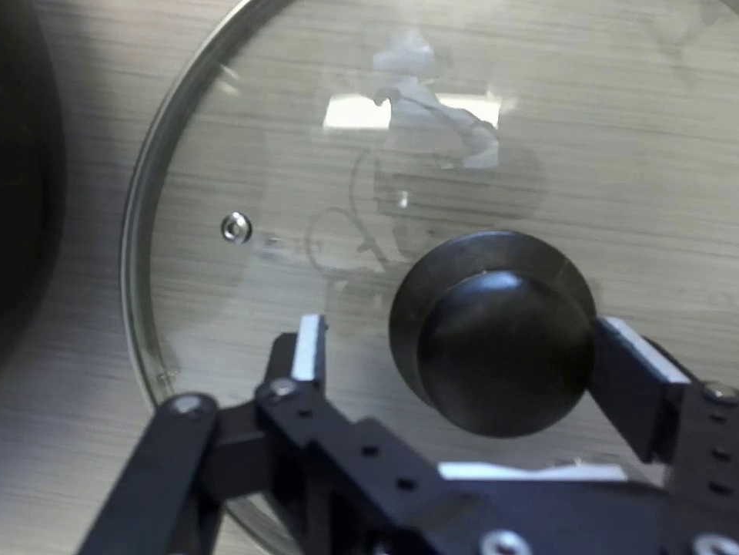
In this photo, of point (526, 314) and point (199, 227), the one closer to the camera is point (526, 314).
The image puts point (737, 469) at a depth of 0.09 meters.
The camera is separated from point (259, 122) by 0.19 meters.
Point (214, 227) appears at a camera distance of 0.20 meters.
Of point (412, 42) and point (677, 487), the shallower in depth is point (677, 487).
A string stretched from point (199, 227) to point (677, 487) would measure 0.17 meters.
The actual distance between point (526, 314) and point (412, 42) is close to 0.10 meters.
